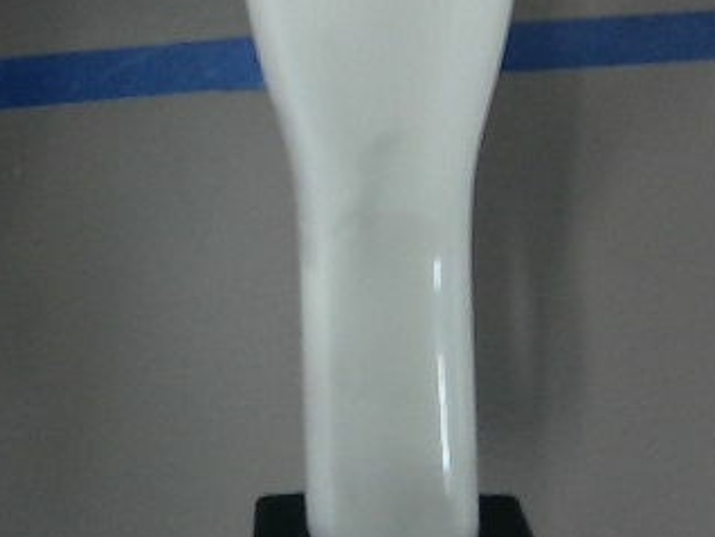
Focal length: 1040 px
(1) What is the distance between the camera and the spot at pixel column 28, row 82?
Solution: It's 0.192 m away.
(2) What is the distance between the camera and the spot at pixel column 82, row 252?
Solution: It's 0.209 m away.
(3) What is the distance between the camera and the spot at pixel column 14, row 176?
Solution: It's 0.200 m away.
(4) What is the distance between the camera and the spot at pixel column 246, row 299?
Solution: It's 0.218 m away.
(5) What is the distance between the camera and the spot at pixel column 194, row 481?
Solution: It's 0.238 m away.
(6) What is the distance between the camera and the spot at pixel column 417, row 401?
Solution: It's 0.145 m away.
